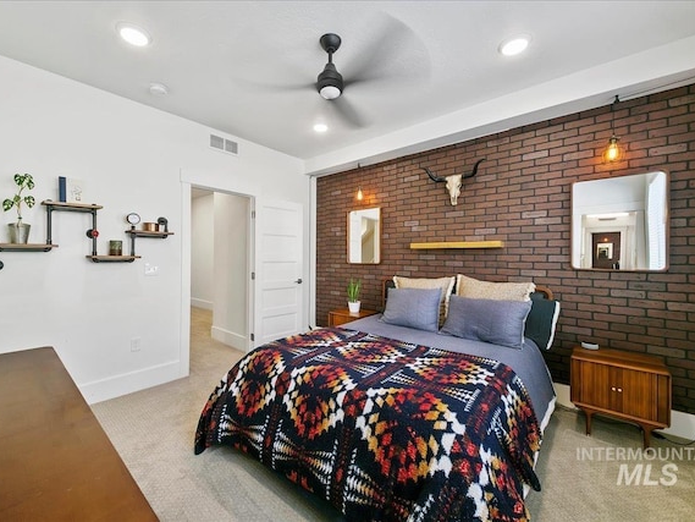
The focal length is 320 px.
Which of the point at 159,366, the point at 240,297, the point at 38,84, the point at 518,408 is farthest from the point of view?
the point at 240,297

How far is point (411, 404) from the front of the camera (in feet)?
4.93

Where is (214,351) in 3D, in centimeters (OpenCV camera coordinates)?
(-186, 125, 431)

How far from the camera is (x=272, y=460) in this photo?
1.82 meters

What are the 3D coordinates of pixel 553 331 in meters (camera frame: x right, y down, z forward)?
(1.70, 0.59, 2.69)

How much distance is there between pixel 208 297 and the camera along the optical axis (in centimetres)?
768

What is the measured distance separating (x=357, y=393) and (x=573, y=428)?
6.71ft

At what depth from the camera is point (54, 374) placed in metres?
1.35

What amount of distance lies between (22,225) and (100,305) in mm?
865

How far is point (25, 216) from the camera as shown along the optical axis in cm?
239

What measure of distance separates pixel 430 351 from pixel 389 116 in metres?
2.40

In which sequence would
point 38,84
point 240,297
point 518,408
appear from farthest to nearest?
point 240,297 → point 38,84 → point 518,408

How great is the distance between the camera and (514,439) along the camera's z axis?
1626mm

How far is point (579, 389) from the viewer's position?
2.44 metres

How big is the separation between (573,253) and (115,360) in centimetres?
426

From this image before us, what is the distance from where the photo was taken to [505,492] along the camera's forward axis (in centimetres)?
133

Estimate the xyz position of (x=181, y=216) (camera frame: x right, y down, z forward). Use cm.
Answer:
(-180, -48, 334)

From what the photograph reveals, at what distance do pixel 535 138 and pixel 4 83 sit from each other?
4.44 metres

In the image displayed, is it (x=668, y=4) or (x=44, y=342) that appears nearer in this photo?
(x=668, y=4)

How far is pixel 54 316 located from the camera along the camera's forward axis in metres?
2.55

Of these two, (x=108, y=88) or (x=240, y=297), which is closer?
(x=108, y=88)

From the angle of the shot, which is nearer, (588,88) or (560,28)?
(560,28)

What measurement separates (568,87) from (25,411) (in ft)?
12.5
